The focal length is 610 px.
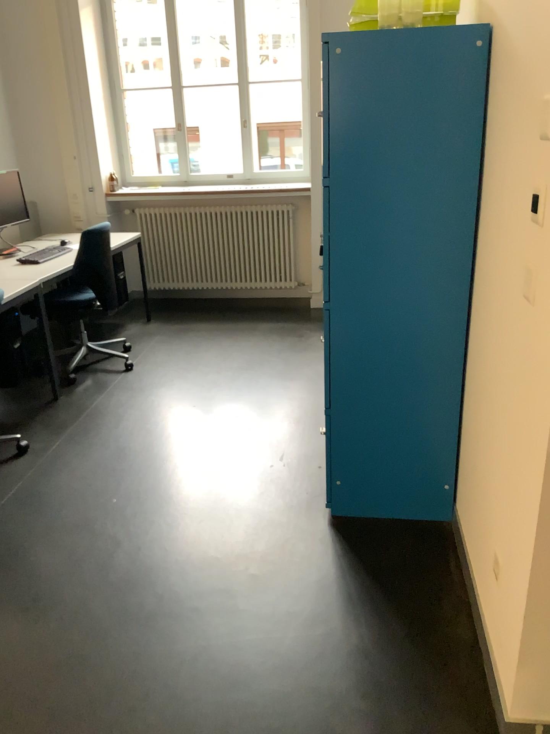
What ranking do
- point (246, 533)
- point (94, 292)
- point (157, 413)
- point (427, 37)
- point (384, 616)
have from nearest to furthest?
1. point (427, 37)
2. point (384, 616)
3. point (246, 533)
4. point (157, 413)
5. point (94, 292)

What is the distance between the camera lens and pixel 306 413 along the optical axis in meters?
3.42

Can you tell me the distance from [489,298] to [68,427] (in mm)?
2403

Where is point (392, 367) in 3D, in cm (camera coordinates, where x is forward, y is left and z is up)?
(223, -43, -3)

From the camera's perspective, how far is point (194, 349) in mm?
4410

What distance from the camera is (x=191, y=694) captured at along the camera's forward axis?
5.67 ft

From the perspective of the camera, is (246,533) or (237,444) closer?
(246,533)

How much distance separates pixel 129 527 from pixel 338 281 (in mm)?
1291

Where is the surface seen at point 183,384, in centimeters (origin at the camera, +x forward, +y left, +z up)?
(384, 57, -16)

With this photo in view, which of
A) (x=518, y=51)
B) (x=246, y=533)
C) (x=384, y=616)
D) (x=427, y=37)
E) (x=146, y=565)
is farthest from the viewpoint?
(x=246, y=533)

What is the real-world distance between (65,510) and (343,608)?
127cm

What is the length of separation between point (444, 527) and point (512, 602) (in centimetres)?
91

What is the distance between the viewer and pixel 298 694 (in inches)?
67.4

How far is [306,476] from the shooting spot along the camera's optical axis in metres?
2.81

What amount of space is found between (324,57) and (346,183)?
0.39m

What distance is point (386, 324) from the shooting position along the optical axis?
2172 mm

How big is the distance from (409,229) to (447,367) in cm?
52

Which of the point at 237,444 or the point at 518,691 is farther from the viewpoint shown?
the point at 237,444

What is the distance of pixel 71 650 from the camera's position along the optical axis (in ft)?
6.18

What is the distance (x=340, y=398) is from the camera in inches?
90.0

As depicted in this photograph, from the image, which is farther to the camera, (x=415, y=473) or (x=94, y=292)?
(x=94, y=292)

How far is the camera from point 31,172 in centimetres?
486

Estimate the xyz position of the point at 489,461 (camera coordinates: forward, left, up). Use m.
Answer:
(1.76, -0.62, -0.30)
